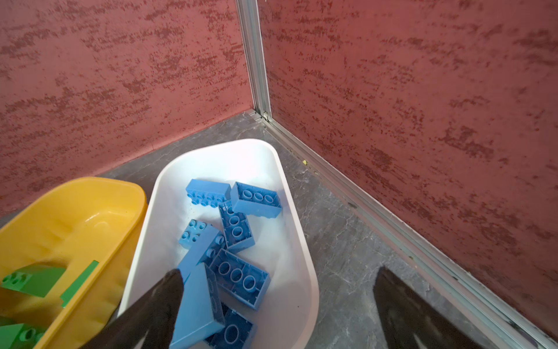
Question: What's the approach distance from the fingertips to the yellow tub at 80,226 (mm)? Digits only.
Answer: 167

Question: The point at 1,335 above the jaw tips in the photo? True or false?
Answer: false

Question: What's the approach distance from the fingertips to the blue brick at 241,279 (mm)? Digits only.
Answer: 71

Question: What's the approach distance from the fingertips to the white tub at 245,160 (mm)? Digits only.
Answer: 224

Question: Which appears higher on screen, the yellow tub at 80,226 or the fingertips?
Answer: the yellow tub at 80,226

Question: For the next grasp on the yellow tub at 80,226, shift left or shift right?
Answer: left

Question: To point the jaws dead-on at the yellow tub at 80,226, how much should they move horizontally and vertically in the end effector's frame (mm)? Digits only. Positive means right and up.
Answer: -289, -115

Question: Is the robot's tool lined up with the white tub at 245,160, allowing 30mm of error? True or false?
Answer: false

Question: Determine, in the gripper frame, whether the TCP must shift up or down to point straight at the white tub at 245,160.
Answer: down

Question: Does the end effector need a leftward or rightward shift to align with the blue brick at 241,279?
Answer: left

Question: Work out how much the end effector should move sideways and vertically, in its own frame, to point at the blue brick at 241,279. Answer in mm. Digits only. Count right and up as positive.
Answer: -33, -98

